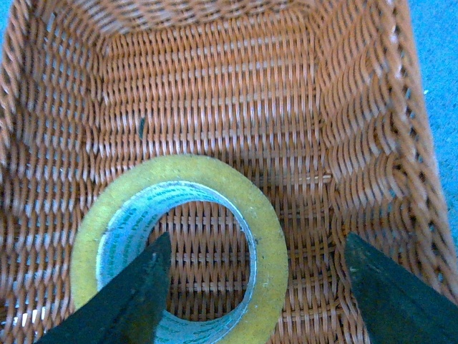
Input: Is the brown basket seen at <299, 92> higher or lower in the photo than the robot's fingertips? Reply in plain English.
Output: The brown basket seen at <299, 92> is higher in the photo.
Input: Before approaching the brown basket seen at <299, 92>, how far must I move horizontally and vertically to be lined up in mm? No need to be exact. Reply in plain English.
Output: To face the brown basket seen at <299, 92> head-on, the hand should translate 42 millimetres to the right and 19 millimetres up.
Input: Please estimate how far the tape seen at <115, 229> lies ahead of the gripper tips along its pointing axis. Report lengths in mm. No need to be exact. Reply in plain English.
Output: Measured along the approach axis, the fingertips are short of the tape seen at <115, 229> by 39 millimetres.
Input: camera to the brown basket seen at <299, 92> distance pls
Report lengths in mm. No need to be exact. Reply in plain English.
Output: The distance from the camera to the brown basket seen at <299, 92> is 202 millimetres.
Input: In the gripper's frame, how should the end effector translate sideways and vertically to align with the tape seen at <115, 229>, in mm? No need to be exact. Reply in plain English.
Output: Aligning the claw with the tape seen at <115, 229> in gripper coordinates takes 68 millimetres to the left and 29 millimetres down.
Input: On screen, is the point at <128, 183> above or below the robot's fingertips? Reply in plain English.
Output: In the frame, the point at <128, 183> is above the robot's fingertips.
